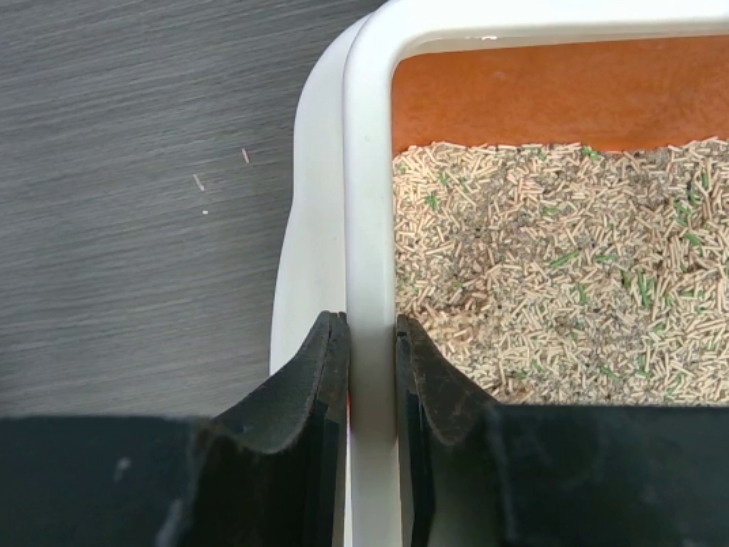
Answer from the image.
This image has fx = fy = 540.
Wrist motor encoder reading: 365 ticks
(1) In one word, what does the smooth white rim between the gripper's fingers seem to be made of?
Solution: Plastic
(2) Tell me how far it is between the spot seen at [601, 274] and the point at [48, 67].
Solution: 33.5 centimetres
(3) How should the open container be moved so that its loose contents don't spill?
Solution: Keep it level and move it slowly and smoothly.
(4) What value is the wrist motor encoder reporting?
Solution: The wrist motor encoder reads 365 ticks.
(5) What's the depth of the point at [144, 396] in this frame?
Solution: 30.9 centimetres
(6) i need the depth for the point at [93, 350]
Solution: 31.1 centimetres
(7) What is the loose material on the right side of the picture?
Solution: Small beige and green pellets
